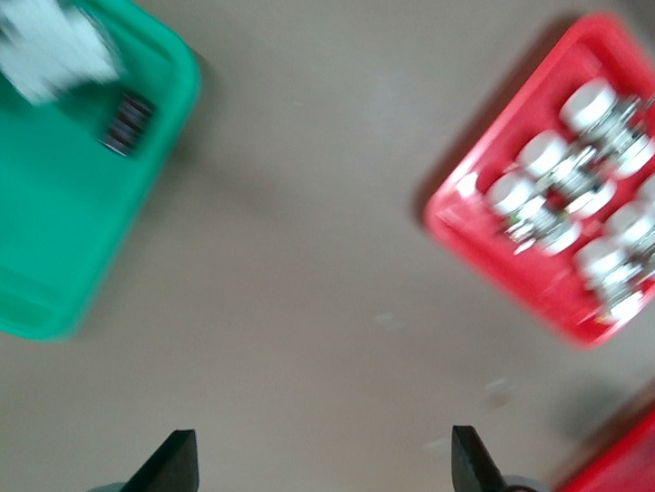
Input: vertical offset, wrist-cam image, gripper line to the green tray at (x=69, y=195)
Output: Up: 11.3 centimetres.
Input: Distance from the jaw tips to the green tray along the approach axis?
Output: Approximately 25.3 centimetres.
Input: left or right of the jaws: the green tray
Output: Left.
